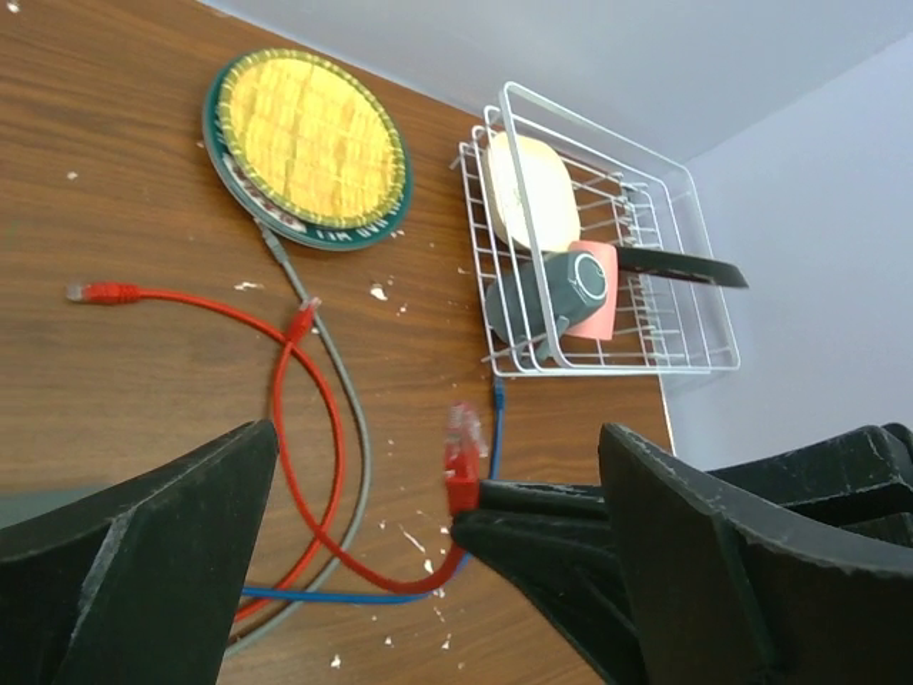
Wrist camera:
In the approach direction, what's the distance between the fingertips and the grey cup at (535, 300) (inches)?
about 12.6 inches
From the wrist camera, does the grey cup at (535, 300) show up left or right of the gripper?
right
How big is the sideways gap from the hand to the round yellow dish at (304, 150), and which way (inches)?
left 5.4 inches
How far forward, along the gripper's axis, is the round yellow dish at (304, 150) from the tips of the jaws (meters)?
about 0.395 meters
